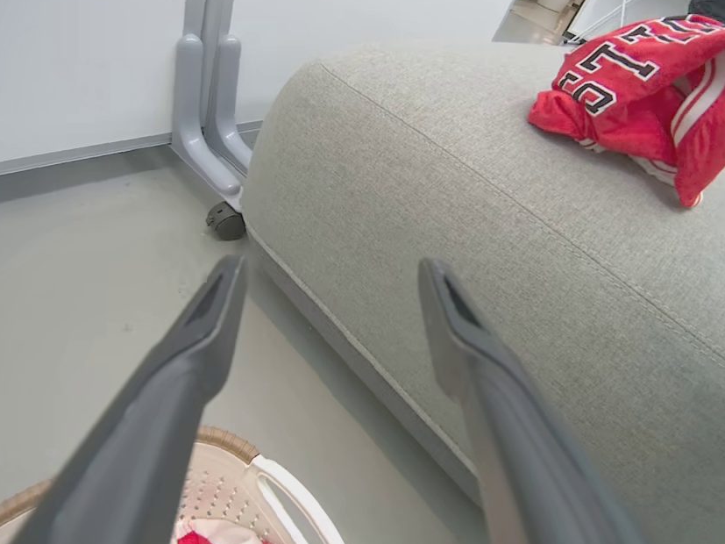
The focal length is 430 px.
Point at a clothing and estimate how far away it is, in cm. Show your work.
Position in the image: (656, 97)
Edge pixels: (623, 152), (697, 15)
Size in pixels = √((697 - 623)² + (152 - 15)²) = 156 px
True size ≈ 11.2 cm
Distance from the camera = focal length · true size / size in pixels = 430 · 11.2 / 156 = 30.9 cm
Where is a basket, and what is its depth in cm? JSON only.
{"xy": [235, 477], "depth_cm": 30.1}
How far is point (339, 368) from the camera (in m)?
0.527
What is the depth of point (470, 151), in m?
0.338
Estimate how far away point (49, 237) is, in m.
0.546
